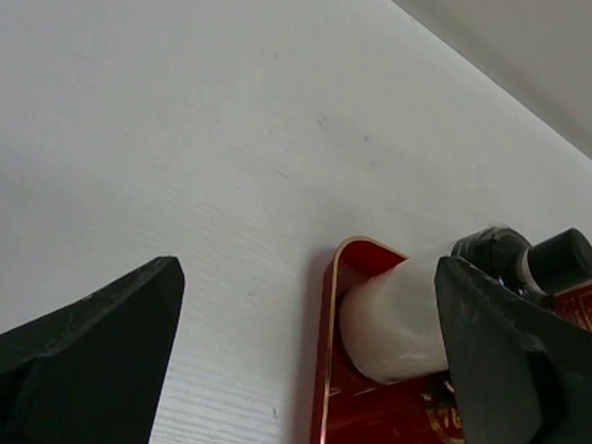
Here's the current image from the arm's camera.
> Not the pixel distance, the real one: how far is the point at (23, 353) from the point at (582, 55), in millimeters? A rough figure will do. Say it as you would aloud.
Six hundred sixty-five millimetres
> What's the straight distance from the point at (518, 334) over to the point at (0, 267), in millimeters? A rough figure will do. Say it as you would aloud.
Two hundred twenty-six millimetres
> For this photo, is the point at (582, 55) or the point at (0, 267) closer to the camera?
The point at (0, 267)
